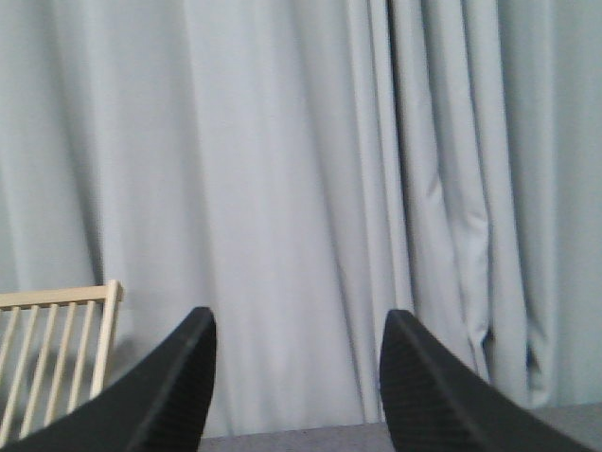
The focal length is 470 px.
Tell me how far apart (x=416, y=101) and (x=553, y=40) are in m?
0.201

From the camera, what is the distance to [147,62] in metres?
0.607

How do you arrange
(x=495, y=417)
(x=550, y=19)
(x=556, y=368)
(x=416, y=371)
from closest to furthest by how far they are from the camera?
(x=495, y=417), (x=416, y=371), (x=550, y=19), (x=556, y=368)

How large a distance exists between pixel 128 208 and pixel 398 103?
15.23 inches

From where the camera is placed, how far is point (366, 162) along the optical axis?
24.57 inches

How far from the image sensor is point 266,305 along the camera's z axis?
0.680 metres

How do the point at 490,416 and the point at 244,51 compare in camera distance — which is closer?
the point at 490,416

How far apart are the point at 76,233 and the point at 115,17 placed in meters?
0.287

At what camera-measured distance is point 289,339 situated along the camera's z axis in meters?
0.682

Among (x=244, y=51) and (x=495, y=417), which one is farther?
(x=244, y=51)

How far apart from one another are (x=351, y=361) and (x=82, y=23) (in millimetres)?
591

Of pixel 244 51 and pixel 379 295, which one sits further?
pixel 379 295

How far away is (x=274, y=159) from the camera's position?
630mm

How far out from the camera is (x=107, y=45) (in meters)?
0.592

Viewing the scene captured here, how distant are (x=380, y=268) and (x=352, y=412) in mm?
229

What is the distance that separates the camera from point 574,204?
0.675 m

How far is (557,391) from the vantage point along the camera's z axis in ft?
2.391

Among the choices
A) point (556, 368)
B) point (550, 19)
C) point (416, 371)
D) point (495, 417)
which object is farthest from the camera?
point (556, 368)

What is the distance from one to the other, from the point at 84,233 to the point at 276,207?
265 mm

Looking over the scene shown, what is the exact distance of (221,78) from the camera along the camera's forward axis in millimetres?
618

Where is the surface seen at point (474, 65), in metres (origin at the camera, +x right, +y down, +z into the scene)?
(0.228, -0.210, 0.608)

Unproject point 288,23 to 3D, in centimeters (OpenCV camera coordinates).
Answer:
(-1.7, -26.4, 60.0)

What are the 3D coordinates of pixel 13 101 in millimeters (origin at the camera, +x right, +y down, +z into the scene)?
(-362, -157, 589)
